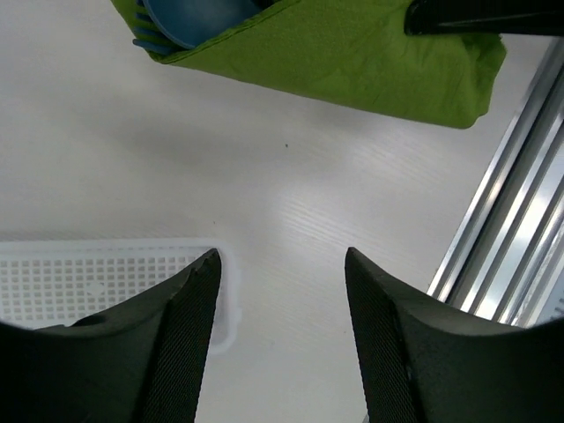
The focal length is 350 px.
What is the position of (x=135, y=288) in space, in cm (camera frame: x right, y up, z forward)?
(-14.6, -7.2, 33.3)

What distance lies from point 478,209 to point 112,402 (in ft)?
1.291

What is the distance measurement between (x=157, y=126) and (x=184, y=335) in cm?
27.9

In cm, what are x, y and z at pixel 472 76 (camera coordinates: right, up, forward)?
(9.5, 7.0, 17.2)

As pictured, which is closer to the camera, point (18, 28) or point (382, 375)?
point (382, 375)

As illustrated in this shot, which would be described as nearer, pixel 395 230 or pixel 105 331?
pixel 105 331

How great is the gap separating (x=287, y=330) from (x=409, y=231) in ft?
0.540

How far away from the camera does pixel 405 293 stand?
3.68 inches

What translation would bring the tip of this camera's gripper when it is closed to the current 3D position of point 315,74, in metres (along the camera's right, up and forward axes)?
(0.016, 0.080, 0.004)

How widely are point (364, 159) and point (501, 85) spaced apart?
17.1cm

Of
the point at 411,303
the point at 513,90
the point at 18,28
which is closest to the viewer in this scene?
the point at 411,303

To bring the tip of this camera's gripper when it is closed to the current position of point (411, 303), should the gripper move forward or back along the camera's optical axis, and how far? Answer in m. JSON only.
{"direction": "back", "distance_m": 0.064}

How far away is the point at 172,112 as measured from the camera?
12.99 inches

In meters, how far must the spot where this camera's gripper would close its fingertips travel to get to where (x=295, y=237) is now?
0.202

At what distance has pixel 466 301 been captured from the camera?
37.6 centimetres

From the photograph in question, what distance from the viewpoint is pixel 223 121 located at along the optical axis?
33.6cm

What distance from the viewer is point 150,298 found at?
0.092 m

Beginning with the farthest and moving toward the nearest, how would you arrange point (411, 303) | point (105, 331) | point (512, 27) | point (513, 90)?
point (513, 90), point (512, 27), point (411, 303), point (105, 331)

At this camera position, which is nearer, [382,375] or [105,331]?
[105,331]

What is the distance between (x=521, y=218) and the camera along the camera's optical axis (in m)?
0.375

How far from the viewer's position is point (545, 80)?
0.368 metres

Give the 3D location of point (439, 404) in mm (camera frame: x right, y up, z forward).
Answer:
(29, -36, 64)

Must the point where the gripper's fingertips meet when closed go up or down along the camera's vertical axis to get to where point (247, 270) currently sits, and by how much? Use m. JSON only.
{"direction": "down", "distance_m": 0.039}

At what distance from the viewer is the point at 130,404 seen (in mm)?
68

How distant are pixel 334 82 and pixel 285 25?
3.5cm

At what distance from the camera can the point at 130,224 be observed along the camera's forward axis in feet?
1.089

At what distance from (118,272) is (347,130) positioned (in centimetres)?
26.6
